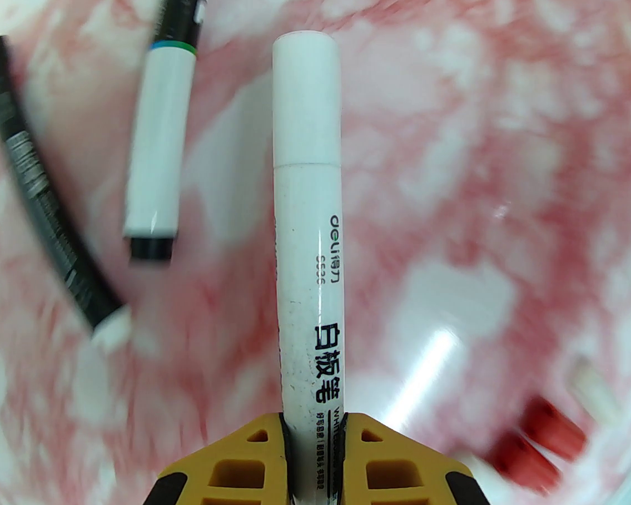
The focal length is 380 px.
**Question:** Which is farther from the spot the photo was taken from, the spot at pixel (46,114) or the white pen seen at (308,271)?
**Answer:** The spot at pixel (46,114).

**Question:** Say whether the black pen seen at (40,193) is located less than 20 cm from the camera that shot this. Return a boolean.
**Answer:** True

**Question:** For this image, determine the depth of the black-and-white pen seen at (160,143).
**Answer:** 9.5 cm.

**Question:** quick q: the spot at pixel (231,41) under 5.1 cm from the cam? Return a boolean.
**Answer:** False

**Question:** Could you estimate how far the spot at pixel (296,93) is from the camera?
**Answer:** 7.2 cm.

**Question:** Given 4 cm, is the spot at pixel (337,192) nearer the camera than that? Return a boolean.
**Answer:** False

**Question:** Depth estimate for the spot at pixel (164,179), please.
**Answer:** 9.6 cm.

